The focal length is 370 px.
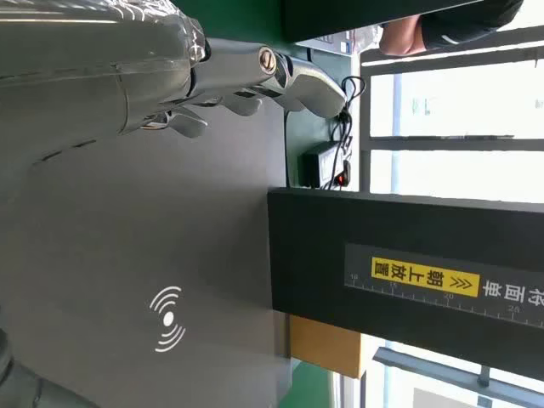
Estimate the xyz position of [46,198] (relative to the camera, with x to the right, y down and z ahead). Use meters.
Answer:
(-0.128, -0.003, 0.199)

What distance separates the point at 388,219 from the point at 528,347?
139 mm

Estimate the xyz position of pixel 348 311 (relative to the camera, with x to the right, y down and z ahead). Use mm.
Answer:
(76, 107, 372)

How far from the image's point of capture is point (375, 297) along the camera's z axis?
35.3 cm

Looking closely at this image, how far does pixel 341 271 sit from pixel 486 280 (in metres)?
0.12

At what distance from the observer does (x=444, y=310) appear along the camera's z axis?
320mm

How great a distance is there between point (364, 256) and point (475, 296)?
9.4 cm

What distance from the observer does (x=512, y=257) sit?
0.29m

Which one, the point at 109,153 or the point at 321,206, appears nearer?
the point at 109,153

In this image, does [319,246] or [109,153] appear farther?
[319,246]

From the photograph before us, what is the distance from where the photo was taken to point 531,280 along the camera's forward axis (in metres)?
0.28

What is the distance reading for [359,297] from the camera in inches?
14.26

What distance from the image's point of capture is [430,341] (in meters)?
0.33

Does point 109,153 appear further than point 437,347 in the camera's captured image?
No

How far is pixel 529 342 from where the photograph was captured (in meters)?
0.29

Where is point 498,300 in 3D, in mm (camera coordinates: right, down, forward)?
(175, 75, 296)

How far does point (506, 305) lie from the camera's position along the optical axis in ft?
0.96

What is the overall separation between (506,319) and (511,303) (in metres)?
0.01

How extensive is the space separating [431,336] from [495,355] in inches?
1.86

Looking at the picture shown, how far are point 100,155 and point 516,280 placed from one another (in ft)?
1.02

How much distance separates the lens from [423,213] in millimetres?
317
